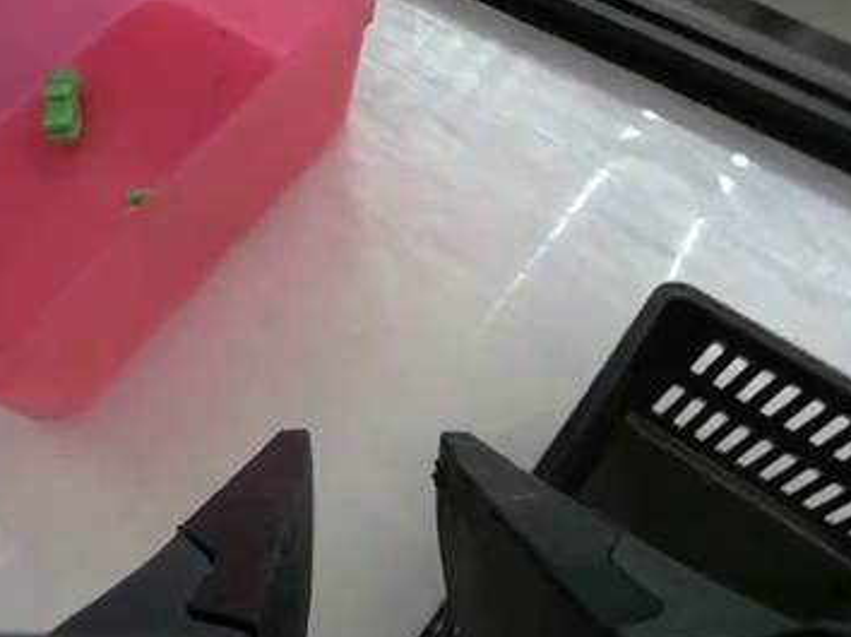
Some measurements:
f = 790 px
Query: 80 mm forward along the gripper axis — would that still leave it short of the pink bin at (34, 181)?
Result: Yep
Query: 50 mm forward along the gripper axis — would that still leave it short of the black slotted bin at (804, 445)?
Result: Yep
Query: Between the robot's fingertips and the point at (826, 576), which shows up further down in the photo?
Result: The point at (826, 576)
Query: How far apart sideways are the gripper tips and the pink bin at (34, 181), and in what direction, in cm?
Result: 11.6 cm to the left
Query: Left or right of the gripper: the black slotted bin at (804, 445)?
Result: Right
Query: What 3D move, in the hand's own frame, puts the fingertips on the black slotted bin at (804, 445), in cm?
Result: 12.0 cm to the right; 4.3 cm down; 9.1 cm forward
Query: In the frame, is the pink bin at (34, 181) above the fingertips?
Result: Yep
